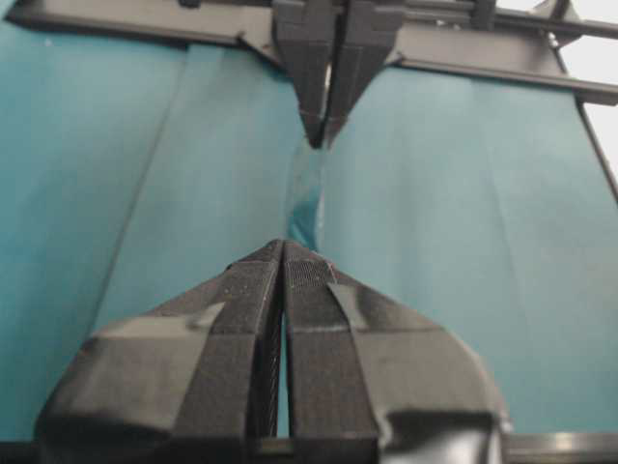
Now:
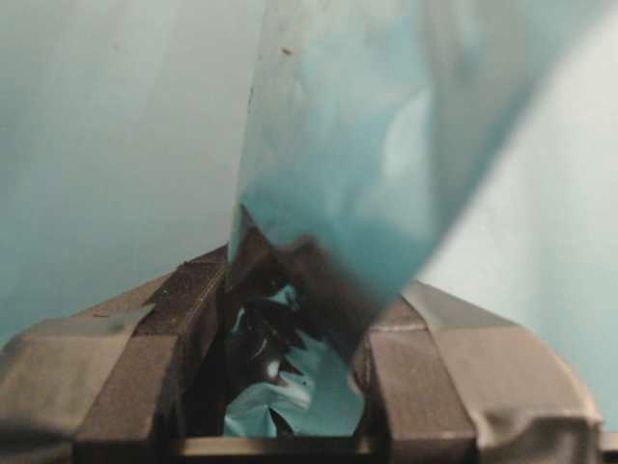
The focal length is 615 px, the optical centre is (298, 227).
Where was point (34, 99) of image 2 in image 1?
[195, 258]
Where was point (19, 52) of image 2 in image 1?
[187, 240]
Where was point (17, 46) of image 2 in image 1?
[186, 237]
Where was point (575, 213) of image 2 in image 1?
[422, 296]
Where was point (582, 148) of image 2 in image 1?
[429, 269]
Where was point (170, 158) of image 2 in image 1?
hidden
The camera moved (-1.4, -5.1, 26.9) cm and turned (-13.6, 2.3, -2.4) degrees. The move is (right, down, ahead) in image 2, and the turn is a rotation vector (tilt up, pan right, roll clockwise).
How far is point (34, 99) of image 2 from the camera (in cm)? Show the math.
Match in image 1: (195, 258)
Lens distortion: small
Without the rotation = (195, 258) rotated by (13.6, -2.3, 2.4) degrees = (169, 105)
Parallax in x = 169 - 34 = 135 px
Pixels from centre = 169 - 298 = -129 px
Depth = (focal length * move right - pixels from centre * move ahead) / parallax = (615 * (-1.4) - (-129) * 26.9) / 135 = (-861 - (-3470.1)) / 135 = 2609.1 / 135 = 19.3 cm
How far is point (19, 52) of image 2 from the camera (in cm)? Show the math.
Match in image 1: (187, 240)
Lens distortion: small
Without the rotation = (187, 240) rotated by (13.6, -2.3, 2.4) degrees = (161, 86)
Parallax in x = 161 - 19 = 142 px
Pixels from centre = 161 - 298 = -137 px
Depth = (focal length * move right - pixels from centre * move ahead) / parallax = (615 * (-1.4) - (-137) * 26.9) / 142 = (-861 - (-3685.3)) / 142 = 2824.3 / 142 = 19.9 cm
